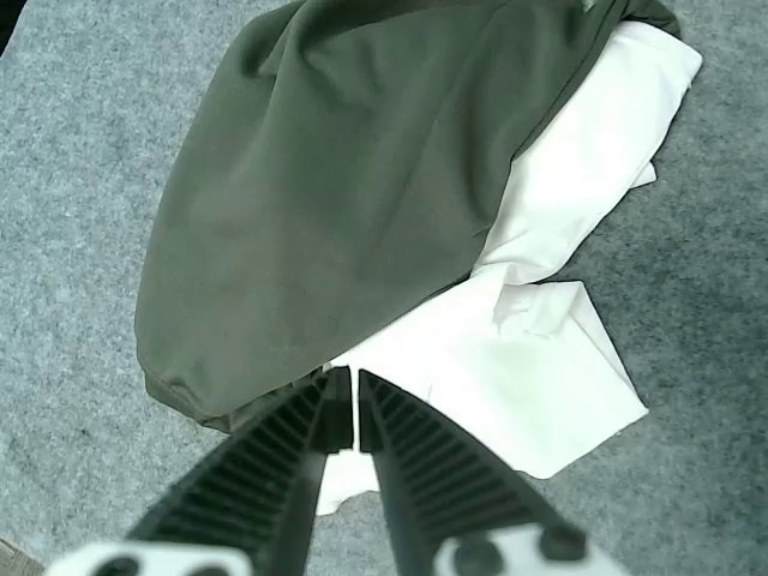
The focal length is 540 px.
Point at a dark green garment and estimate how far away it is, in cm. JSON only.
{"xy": [358, 131], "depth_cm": 23.9}
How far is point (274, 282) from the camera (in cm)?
23.8
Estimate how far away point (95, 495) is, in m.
0.301
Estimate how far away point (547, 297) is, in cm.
24.8
